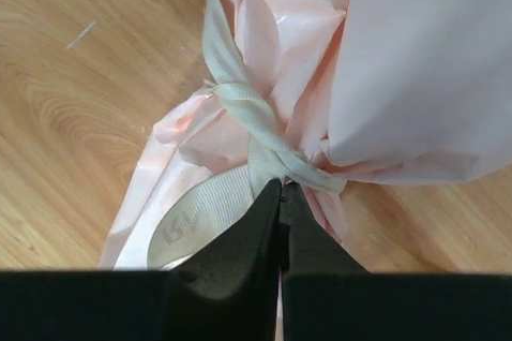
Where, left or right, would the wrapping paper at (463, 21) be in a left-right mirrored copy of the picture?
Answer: Left.
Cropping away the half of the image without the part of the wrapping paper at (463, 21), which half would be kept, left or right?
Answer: Right.
